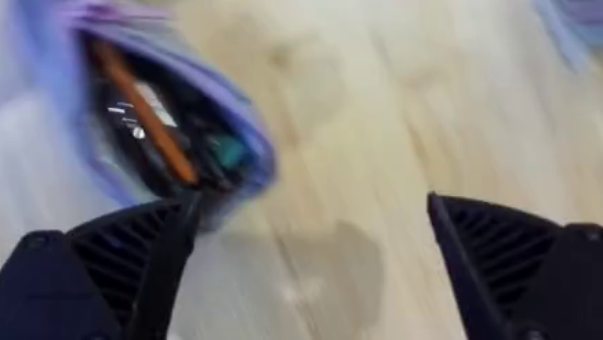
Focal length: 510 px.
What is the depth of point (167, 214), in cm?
16.8
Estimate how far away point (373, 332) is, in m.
0.410
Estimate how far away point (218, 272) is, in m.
0.383
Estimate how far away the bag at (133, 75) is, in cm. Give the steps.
Actual size: about 8.6 cm
Edge pixels: (71, 136), (176, 34)
Size in pixels = sqrt((176 - 71)^2 + (136 - 34)^2) = 146 px
Depth = focal length * actual size / size in pixels = 510 * 8.6 / 146 = 30.0 cm
